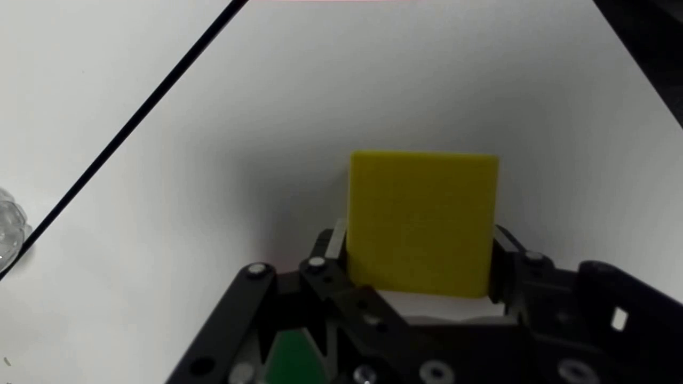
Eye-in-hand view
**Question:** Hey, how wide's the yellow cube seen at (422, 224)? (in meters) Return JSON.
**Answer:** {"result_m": 0.054}

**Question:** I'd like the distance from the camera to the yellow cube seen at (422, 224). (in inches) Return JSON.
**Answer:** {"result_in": 5.4}

